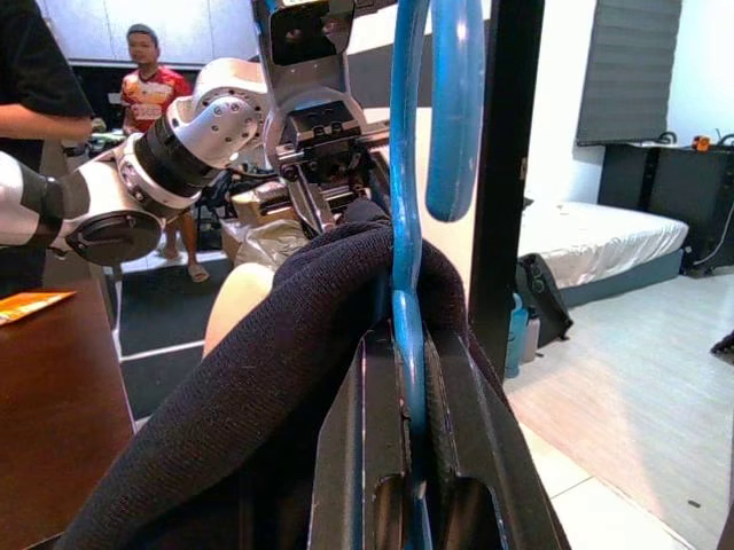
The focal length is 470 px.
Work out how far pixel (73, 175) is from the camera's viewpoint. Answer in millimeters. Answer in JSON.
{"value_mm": 347}

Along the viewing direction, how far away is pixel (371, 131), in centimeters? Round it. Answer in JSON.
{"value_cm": 25}

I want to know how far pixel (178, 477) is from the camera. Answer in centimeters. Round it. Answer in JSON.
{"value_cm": 9}

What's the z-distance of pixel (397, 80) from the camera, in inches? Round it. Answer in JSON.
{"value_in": 3}

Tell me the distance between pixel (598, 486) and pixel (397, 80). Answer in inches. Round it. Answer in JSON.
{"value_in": 45}

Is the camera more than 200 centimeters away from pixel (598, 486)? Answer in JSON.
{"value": false}

